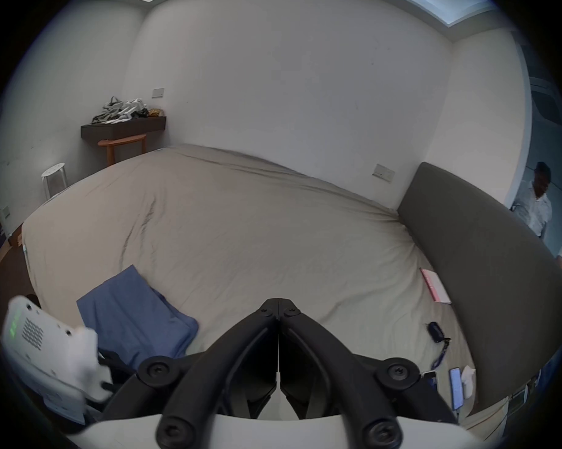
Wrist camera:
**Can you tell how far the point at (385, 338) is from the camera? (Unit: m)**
About 0.34 metres

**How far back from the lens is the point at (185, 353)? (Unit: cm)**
About 23 centimetres

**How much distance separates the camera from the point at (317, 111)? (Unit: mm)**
About 1065 millimetres

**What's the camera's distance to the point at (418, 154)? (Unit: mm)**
About 1020 millimetres

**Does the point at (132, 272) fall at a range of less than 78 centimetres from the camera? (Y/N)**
Y

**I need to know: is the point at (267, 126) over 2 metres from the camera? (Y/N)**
N

